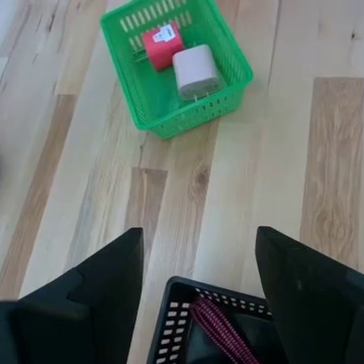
**In the wrist cam view, is the green bin at column 161, row 99 up or down from where the gripper points, and by how much?**
Up 2.1 cm

**Which side of the fingers is the red-pink block at column 162, row 44 on, and how far over?**
Left 2.2 cm

**You're trying to reach the green bin at column 161, row 99. Move left or right?**
Left

